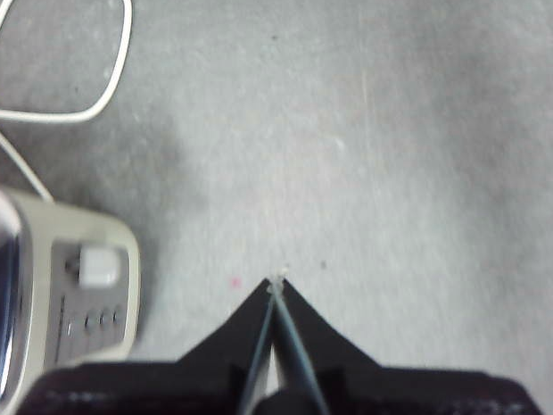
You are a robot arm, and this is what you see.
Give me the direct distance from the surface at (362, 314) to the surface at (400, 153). 16.4 centimetres
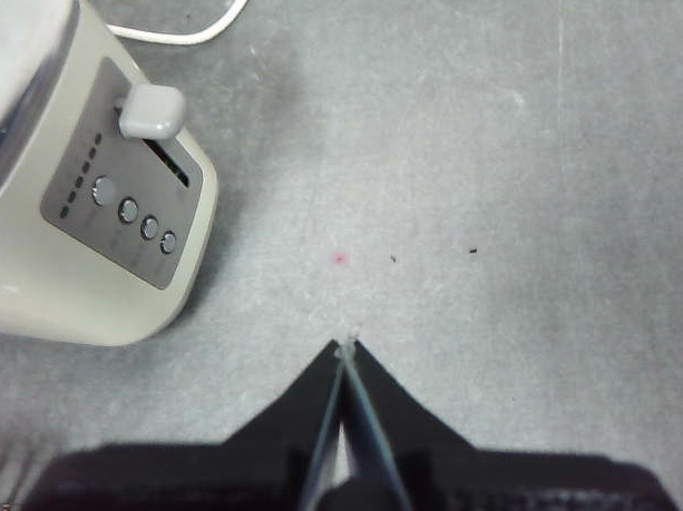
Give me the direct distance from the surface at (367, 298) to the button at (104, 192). 16.7 centimetres
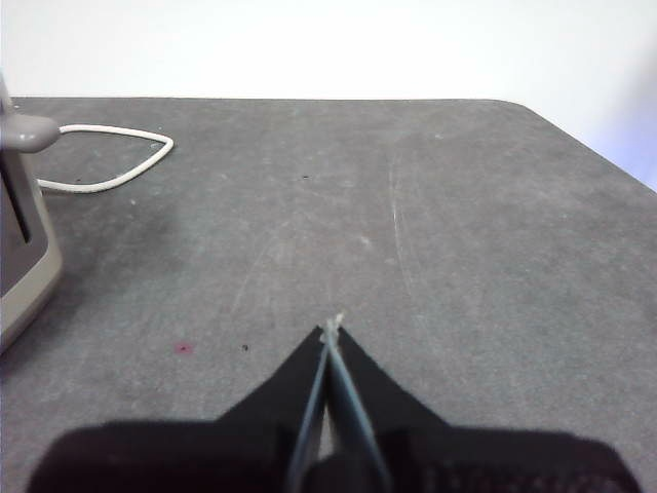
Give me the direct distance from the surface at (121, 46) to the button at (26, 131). 50.3 centimetres
